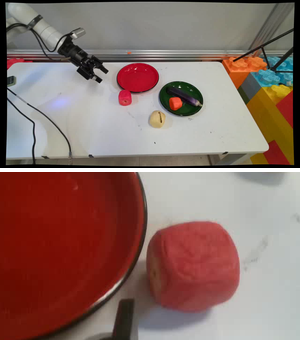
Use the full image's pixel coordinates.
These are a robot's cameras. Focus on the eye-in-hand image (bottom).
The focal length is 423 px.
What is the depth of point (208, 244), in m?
0.31
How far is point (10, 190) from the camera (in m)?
0.36
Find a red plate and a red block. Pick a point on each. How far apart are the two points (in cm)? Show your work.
Red plate: pixel (16, 207), depth: about 35.4 cm
Red block: pixel (194, 265), depth: about 30.1 cm
Offset across the image: about 14.9 cm
Depth offset = 35.4 - 30.1 = 5.3 cm
Straight-line distance = sqrt(offset across the image^2 + depth offset^2) = sqrt(14.9^2 + 5.3^2) = 15.8 cm
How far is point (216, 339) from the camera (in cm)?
34.4
